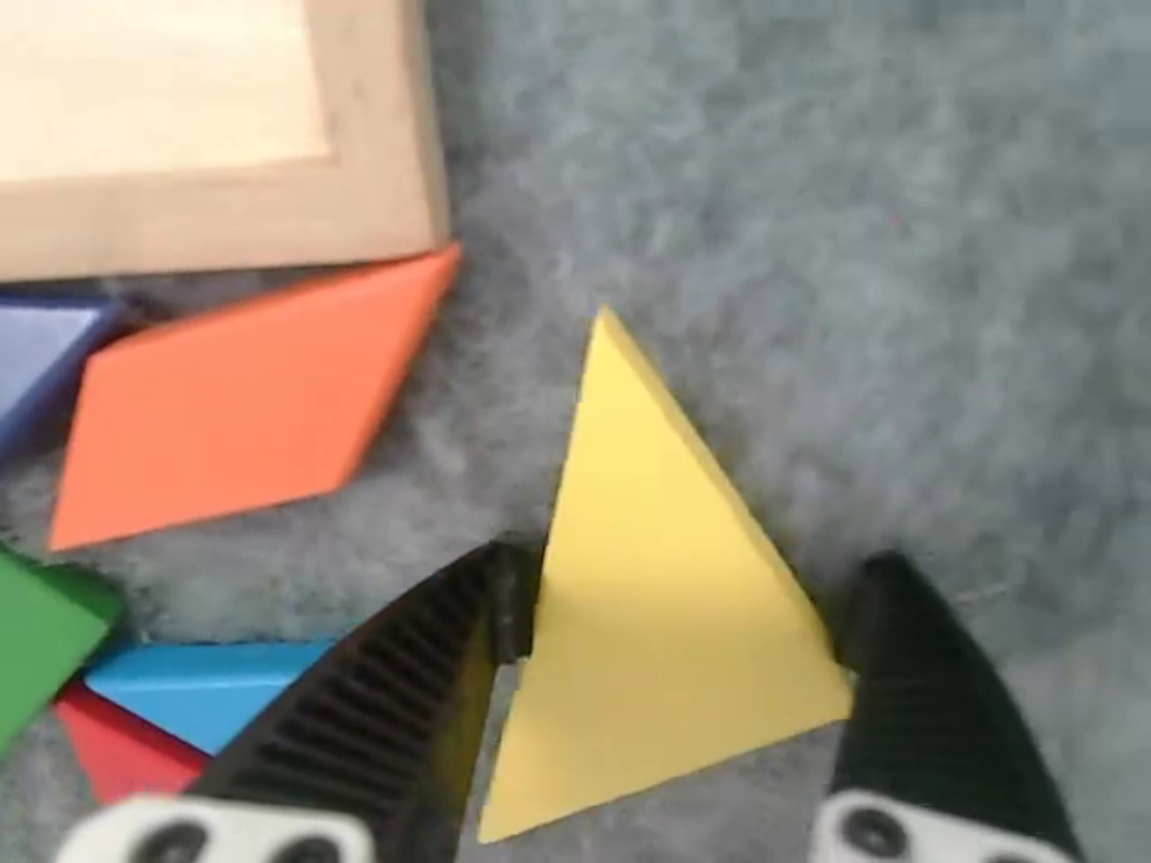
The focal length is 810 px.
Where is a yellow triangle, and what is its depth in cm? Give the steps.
Location: (680, 657)
Opposite edges: (544, 575), (825, 639)
Apparent size = √((825 − 544)² + (639 − 575)²) = 288 px
Actual size ≈ 3.8 cm
Depth = focal length × actual size ÷ apparent size = 810 × 3.8 ÷ 288 = 10.7 cm
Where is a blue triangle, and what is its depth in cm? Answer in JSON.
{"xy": [198, 691], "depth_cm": 12.3}
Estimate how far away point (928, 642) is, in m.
0.096
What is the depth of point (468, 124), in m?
0.088
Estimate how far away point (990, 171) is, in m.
0.086
